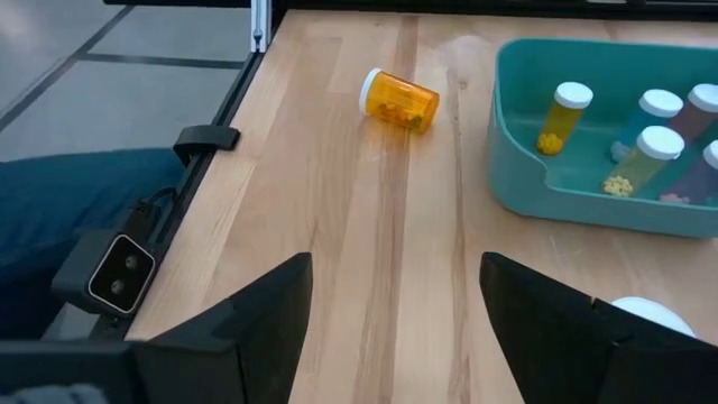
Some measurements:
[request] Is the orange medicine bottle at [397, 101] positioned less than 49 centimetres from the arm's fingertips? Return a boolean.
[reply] true
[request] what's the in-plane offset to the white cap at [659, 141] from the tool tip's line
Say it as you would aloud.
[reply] twenty centimetres to the right, one centimetre up
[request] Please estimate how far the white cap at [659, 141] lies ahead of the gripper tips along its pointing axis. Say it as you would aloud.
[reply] fifteen centimetres
